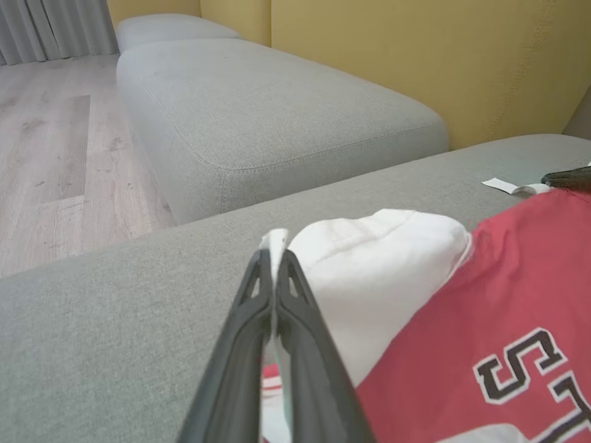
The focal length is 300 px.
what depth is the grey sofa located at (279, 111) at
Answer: 55.5cm
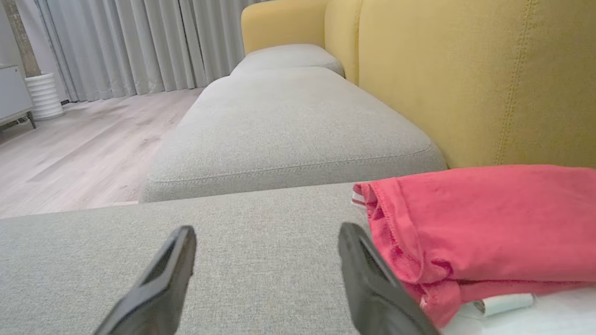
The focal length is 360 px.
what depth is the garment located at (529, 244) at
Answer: 19.9cm
